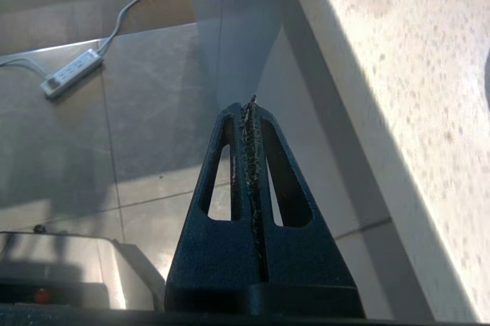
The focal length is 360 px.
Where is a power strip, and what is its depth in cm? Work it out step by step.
Pixel: (86, 62)
Edges: (44, 93), (97, 53)
Span in pixels = sqrt((97 - 44)^2 + (93 - 53)^2) = 66 px
Actual span: about 20.1 cm
Distance from the camera = focal length * actual span / span in pixels = 360 * 20.1 / 66 = 109.6 cm
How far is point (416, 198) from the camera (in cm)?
20.7
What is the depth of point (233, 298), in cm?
7.0
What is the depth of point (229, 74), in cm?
79.7
